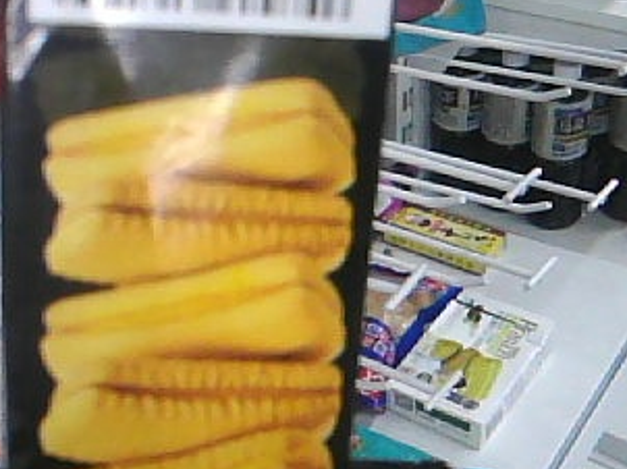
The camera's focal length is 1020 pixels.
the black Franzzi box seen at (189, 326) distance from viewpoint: 8.8 cm
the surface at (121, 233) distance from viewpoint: 8.5 cm
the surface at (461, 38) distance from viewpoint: 90.8 cm
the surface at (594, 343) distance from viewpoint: 102.2 cm
